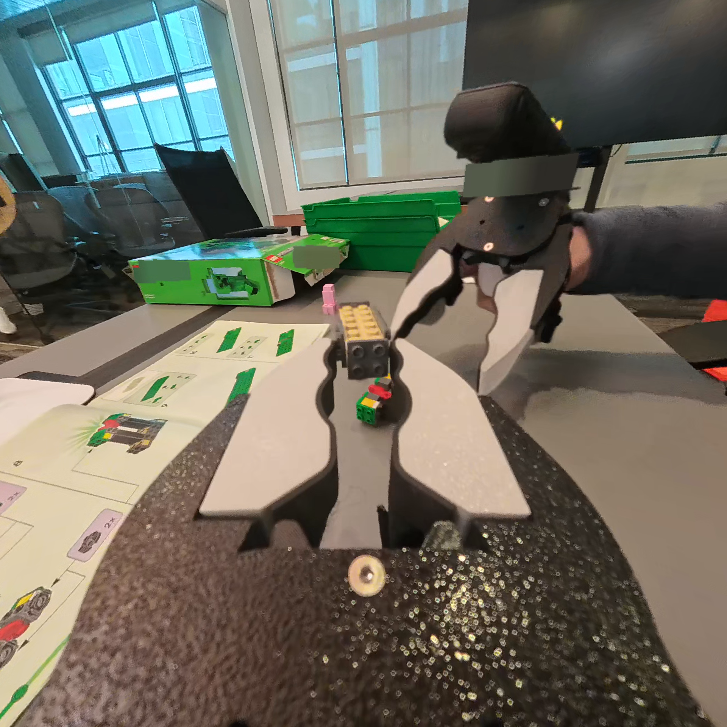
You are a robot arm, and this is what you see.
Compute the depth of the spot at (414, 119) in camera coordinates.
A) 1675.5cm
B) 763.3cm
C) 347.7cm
C
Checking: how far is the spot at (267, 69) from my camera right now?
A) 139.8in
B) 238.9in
A
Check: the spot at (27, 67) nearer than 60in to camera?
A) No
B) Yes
A
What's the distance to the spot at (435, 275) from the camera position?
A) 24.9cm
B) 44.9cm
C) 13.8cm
A
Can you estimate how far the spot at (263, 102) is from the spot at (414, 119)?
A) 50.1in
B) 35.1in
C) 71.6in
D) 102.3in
C
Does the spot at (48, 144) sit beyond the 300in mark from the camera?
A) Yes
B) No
B
